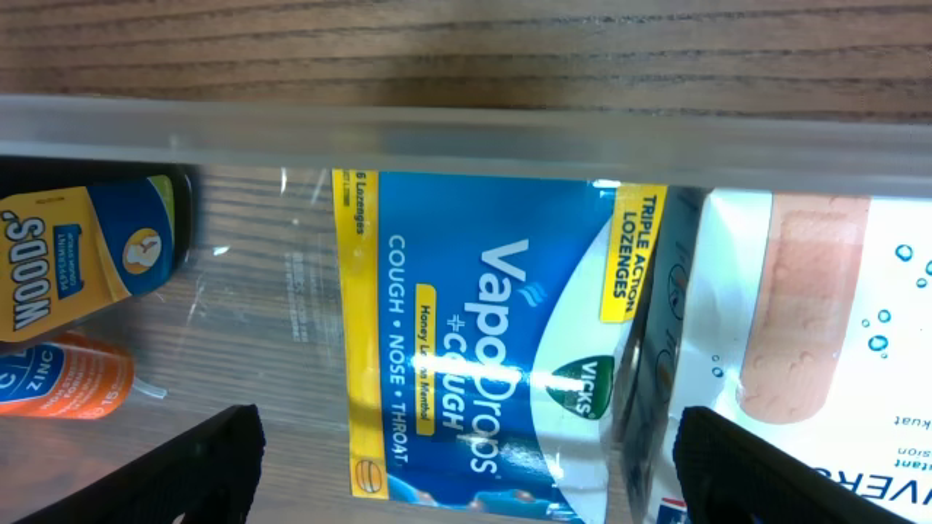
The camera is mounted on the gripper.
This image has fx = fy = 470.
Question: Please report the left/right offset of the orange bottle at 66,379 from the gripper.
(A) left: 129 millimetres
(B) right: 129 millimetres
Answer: (A) left: 129 millimetres

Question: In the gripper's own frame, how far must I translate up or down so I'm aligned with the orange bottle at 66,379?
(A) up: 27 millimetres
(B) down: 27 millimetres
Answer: (B) down: 27 millimetres

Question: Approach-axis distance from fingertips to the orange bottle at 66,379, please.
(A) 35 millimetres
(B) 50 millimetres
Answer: (B) 50 millimetres

